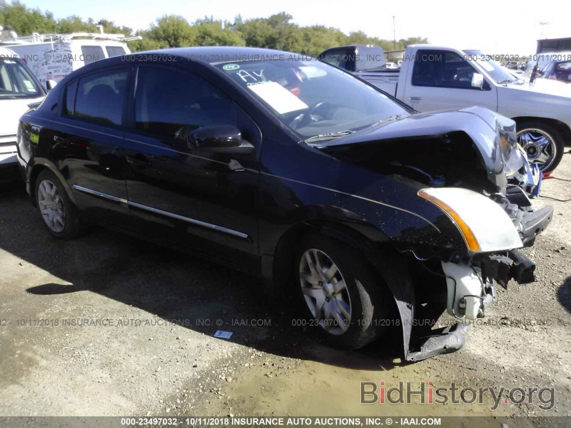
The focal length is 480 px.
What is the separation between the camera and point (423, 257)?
8.22ft

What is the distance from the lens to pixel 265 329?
328cm

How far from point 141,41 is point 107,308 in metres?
30.3

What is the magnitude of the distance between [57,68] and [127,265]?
9.57 m

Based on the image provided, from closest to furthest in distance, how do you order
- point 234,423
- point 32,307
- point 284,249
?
point 234,423 < point 284,249 < point 32,307

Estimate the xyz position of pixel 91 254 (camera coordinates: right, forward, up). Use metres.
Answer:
(-1.82, 4.54, -0.38)

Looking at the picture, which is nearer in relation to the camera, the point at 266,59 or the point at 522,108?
the point at 266,59

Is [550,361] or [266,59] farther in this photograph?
[266,59]

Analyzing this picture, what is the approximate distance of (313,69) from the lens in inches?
152

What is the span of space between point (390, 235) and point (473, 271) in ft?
1.54

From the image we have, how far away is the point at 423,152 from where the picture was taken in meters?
2.65

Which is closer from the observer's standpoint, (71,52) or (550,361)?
(550,361)

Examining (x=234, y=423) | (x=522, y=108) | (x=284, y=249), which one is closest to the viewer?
(x=234, y=423)

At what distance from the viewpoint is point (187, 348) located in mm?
3125

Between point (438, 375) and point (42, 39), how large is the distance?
42.6ft

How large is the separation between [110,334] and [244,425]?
1304mm

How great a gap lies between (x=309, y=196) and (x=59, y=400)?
181 centimetres

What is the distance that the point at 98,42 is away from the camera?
12.2 m

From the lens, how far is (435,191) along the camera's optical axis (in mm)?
2553

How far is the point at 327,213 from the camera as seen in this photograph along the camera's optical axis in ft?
8.93

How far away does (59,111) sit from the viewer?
4457 millimetres

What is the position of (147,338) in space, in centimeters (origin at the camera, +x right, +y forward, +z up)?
(-93, 325, -84)

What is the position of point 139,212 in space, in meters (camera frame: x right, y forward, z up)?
(-1.15, 3.81, 0.02)
